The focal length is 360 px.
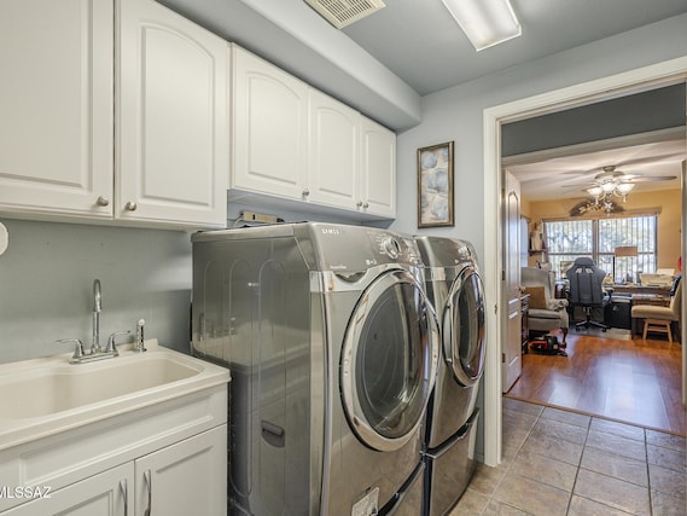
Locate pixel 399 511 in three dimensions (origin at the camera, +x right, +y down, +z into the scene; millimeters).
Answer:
(218, 1005, 1435)

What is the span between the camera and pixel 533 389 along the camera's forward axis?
138 inches

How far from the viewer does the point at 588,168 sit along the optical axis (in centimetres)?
506

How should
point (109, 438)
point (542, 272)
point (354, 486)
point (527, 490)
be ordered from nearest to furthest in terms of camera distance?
point (109, 438) < point (354, 486) < point (527, 490) < point (542, 272)

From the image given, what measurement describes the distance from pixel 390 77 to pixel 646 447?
2.96 metres

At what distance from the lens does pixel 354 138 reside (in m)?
2.25

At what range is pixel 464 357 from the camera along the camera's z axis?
1.97 m

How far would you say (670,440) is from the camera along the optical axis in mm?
2571

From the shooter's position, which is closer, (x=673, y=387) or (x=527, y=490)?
(x=527, y=490)

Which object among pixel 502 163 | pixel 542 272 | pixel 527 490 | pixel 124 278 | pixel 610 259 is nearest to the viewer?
pixel 124 278

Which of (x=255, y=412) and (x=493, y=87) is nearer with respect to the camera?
(x=255, y=412)

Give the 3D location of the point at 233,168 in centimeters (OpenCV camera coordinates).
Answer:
(-49, -39, 157)

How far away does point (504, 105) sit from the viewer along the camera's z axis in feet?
7.39

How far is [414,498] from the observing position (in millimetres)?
1560

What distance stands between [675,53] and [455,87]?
1084mm

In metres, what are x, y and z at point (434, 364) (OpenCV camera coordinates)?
(0.39, 0.46, 1.57)

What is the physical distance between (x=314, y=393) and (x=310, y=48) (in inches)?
58.1

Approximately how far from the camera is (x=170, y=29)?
1349mm

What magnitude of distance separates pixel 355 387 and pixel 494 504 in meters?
1.37

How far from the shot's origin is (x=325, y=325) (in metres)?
1.10

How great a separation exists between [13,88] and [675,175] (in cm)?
754

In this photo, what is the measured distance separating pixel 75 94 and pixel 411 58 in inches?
67.1
